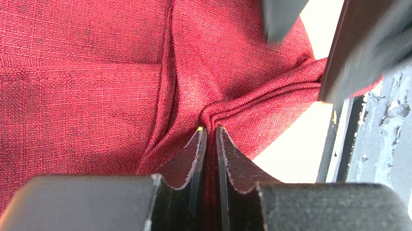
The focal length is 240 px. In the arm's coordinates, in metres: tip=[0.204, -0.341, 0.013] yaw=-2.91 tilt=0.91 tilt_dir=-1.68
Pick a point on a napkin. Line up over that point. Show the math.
Napkin: at (85, 53)
Spot straight below the gripper: (205, 132)
Offset right in the picture ≈ -0.070 m
Offset up in the picture ≈ 0.046 m
Picture right, in the arm's axes = (cos(yaw), sin(yaw)) = (cos(-2.91), sin(-2.91)) = (-0.973, -0.230)
Picture up, in the arm's axes = (-sin(yaw), cos(yaw)) = (0.230, -0.973)
Move = offset right * picture right + offset up * picture up = -0.070 * (-0.973, -0.230) + 0.046 * (0.230, -0.973) = (0.079, -0.029) m
Target = tip + move = (0.204, -0.341) + (0.079, -0.029) = (0.283, -0.370) m
Length of the move = sqrt(0.079^2 + (-0.029)^2) = 0.084 m
Lined up before moving (within 0.02 m)? 0.084 >= 0.02, so no
